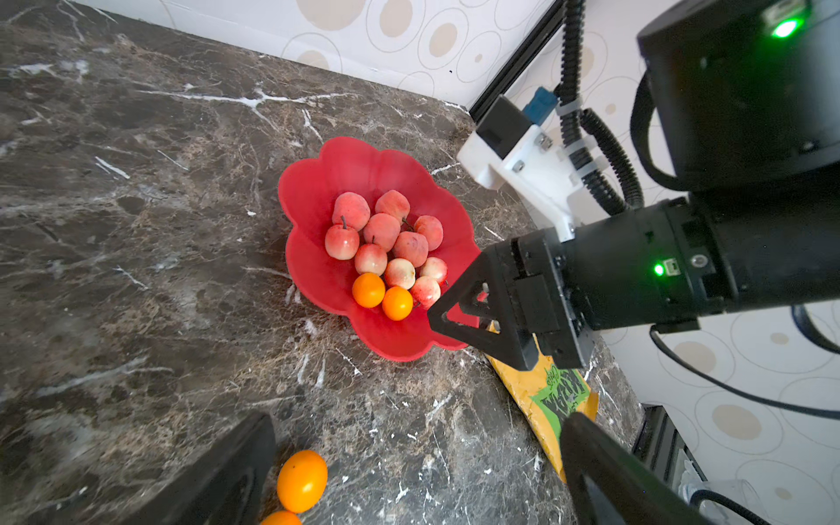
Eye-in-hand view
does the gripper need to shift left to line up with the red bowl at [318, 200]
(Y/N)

Y

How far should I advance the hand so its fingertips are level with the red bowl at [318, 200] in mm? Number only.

246

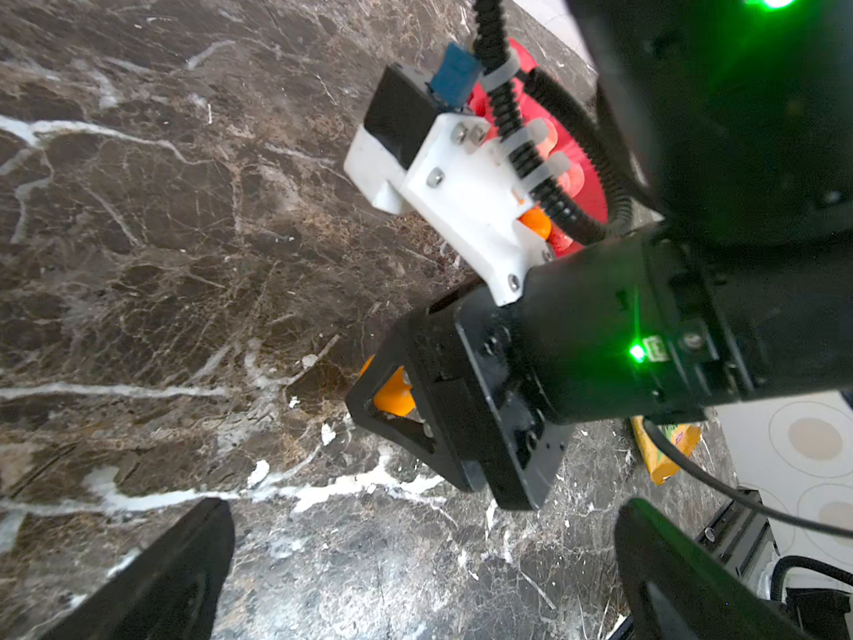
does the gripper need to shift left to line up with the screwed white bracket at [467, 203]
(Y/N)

N

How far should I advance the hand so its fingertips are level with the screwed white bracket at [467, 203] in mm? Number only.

85

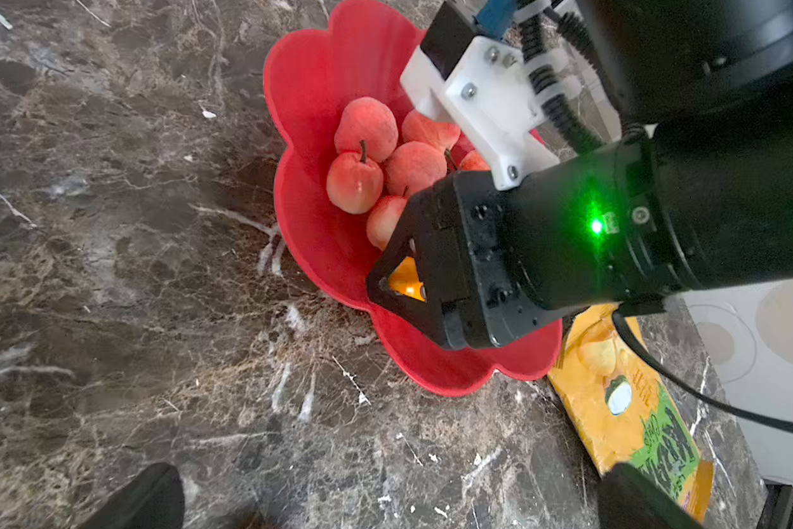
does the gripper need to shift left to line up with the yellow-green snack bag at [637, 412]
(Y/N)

N

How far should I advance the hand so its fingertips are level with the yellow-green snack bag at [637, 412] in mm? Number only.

204

